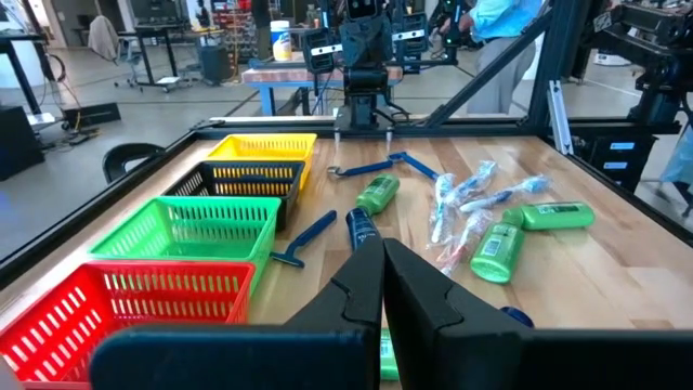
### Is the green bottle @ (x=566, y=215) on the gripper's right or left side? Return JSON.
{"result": "right"}

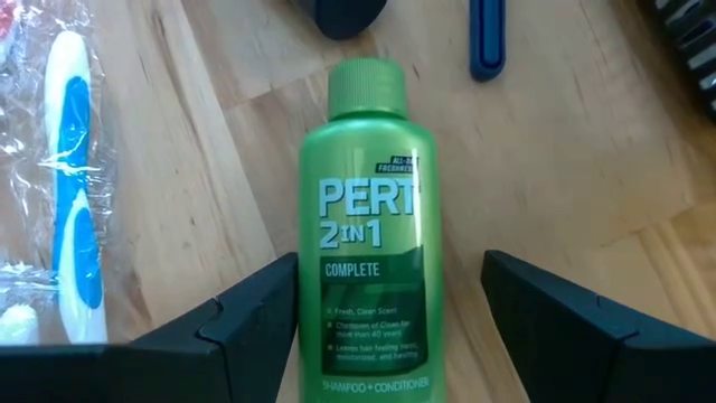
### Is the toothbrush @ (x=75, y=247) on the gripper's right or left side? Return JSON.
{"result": "left"}

